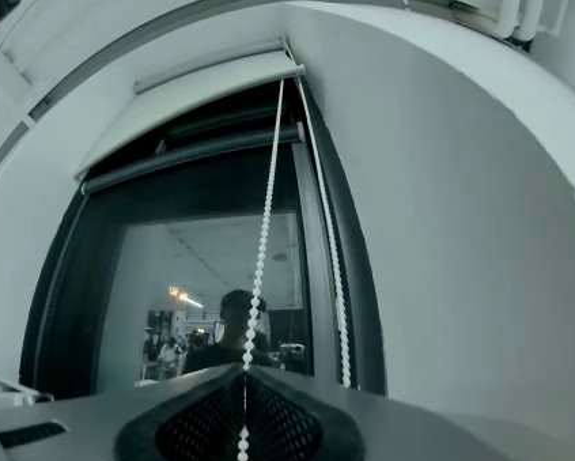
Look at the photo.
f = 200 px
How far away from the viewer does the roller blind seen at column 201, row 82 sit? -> Roughly 691 millimeters.
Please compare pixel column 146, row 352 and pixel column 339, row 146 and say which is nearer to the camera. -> The closer one is pixel column 146, row 352.
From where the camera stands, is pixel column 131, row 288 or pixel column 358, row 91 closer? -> Pixel column 358, row 91 is closer to the camera.
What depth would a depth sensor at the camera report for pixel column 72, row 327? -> About 276 millimeters.
